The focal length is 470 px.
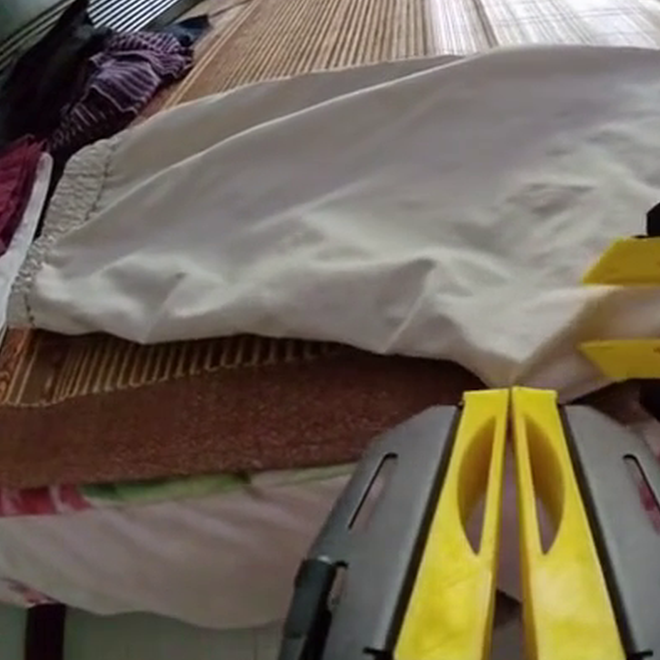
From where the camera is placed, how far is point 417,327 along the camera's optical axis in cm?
33.3

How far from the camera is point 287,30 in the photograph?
1.046 metres

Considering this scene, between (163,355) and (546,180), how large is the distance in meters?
0.404

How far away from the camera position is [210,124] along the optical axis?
0.604 meters

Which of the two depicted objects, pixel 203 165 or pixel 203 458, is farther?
pixel 203 165

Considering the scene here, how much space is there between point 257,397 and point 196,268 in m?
0.143

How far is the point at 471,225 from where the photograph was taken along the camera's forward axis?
389mm

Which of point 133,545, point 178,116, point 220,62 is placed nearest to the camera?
point 133,545

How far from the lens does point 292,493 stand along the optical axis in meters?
0.364

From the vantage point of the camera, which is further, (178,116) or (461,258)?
(178,116)

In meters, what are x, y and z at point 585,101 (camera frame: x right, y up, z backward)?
(0.269, 0.275, -0.457)

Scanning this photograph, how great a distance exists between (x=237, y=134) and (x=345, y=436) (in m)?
0.423

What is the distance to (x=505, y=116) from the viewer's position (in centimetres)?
48.0

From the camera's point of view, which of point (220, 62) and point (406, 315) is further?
point (220, 62)

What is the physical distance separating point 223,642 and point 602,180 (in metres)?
1.335

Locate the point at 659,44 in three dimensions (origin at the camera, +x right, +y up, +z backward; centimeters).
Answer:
(49.3, 50.9, -58.3)

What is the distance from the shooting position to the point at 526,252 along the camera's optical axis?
35.0 centimetres

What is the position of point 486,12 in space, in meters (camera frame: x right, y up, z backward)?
(0.255, 0.644, -0.805)

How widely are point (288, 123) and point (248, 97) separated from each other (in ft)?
0.400

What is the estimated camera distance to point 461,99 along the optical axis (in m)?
0.511

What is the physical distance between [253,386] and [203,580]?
0.210 metres

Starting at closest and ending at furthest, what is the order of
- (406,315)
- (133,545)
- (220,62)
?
1. (406,315)
2. (133,545)
3. (220,62)

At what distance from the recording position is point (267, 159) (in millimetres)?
513
